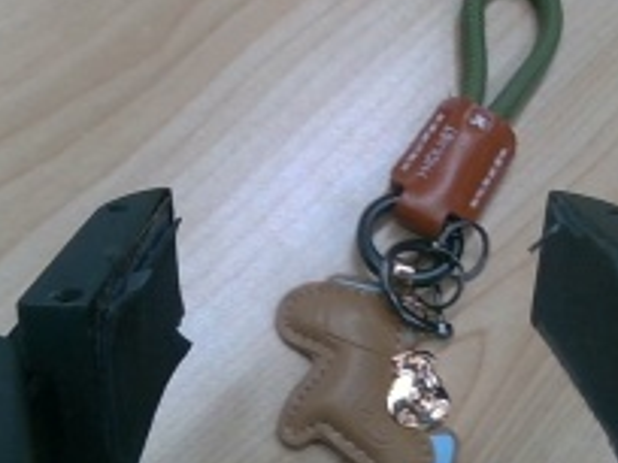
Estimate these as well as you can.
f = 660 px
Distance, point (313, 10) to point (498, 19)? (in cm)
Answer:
The distance is about 6.0 cm.
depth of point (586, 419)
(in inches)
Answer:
About 6.4 in from the camera.
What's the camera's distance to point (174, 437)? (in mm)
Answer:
It's about 152 mm away.
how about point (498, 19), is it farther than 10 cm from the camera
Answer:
yes
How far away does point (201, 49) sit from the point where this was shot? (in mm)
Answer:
197 mm.
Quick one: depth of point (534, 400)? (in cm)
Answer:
It's 16.3 cm away.
